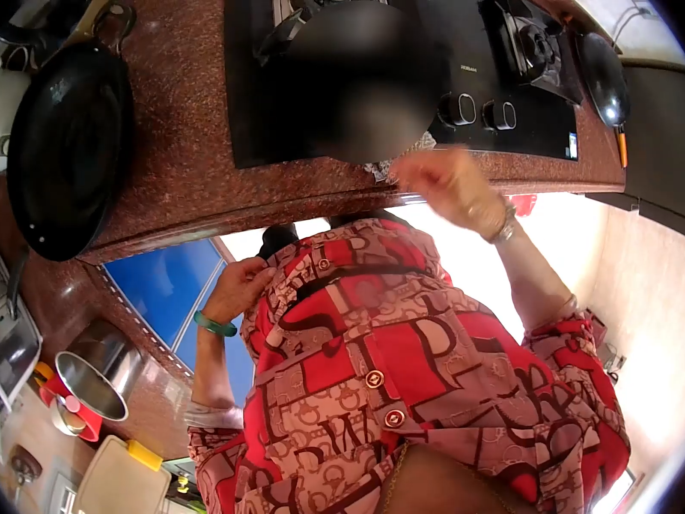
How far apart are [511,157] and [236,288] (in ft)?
1.734

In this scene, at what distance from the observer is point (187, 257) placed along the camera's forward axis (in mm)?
1012

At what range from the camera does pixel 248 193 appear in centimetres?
34.1

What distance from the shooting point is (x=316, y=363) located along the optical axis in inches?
7.12

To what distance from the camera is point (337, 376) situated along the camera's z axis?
166 millimetres

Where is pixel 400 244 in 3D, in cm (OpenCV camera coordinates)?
(7.4, -1.5, 33.2)

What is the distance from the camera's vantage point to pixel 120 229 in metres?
0.301

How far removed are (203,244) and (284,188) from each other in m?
0.809

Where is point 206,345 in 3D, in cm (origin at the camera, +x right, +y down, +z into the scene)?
(-17.3, 11.3, 29.2)

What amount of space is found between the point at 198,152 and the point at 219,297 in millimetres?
202

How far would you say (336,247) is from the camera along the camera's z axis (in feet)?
1.010

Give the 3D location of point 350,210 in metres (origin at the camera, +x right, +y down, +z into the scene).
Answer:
(0.013, -0.069, 0.389)

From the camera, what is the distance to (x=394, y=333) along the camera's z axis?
179mm

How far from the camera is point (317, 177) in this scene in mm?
358

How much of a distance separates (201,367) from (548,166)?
2.445 ft

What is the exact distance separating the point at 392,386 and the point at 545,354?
177 mm

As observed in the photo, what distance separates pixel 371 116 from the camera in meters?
0.312
